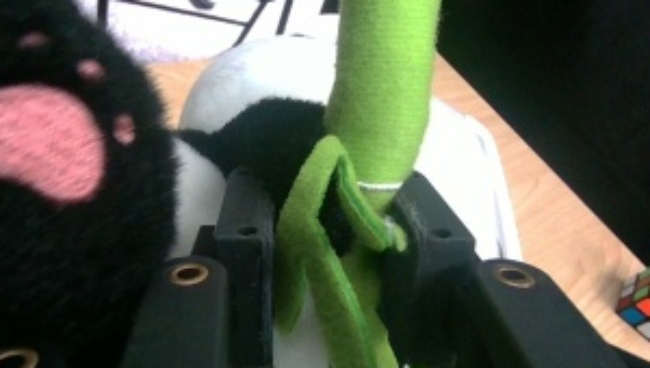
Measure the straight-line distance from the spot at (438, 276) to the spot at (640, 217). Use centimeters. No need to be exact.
133 cm
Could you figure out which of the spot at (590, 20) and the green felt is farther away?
the spot at (590, 20)
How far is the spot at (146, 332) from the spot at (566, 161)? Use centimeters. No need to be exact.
138 cm
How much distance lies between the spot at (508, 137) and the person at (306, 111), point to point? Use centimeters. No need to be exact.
not in the image
